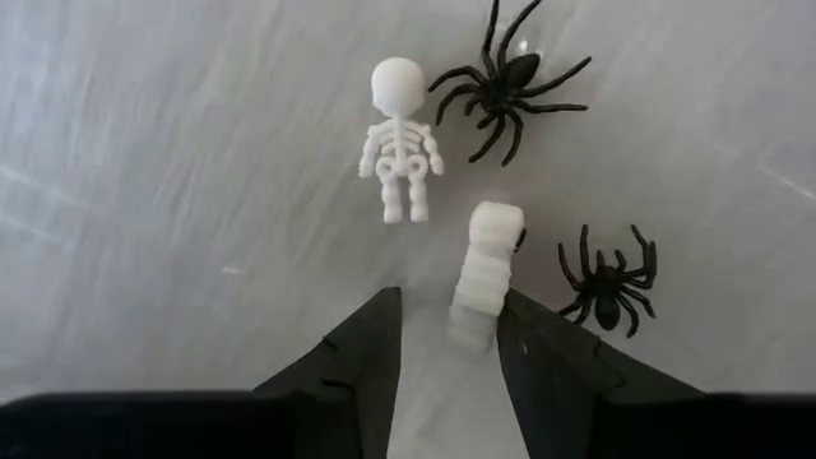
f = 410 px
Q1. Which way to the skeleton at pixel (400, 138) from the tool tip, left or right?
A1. Left.

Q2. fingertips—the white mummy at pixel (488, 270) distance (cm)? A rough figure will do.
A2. Around 2 cm.

